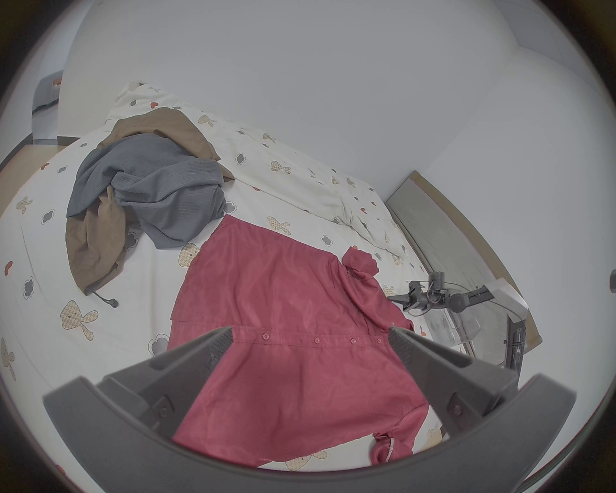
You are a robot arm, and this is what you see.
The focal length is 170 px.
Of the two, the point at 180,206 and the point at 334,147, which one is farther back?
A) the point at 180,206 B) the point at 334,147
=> B
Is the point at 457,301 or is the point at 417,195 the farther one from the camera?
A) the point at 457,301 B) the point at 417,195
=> B
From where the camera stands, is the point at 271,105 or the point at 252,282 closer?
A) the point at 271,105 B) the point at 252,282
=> B
